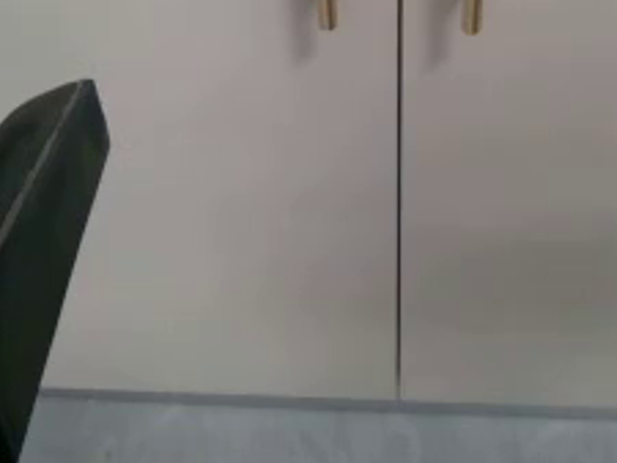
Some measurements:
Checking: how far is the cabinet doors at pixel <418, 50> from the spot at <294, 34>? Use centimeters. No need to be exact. about 7 centimetres
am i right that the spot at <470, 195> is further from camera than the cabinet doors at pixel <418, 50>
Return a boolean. true
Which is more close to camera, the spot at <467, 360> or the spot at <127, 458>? the spot at <467, 360>
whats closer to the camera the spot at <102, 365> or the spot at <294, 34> the spot at <294, 34>
